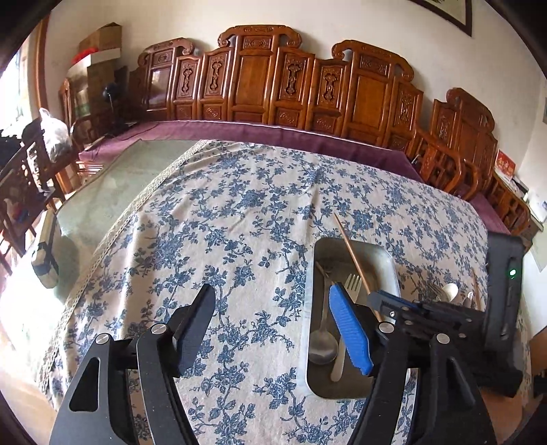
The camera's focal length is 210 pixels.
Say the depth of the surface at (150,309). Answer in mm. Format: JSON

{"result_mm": 239}

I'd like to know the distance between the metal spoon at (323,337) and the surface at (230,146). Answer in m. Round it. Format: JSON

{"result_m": 0.56}

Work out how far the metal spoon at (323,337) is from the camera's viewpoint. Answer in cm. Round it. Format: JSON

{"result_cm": 23}

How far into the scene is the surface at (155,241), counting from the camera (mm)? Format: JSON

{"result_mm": 321}

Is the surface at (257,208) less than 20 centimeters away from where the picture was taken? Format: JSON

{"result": false}

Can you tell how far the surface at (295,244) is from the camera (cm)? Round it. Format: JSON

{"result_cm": 34}

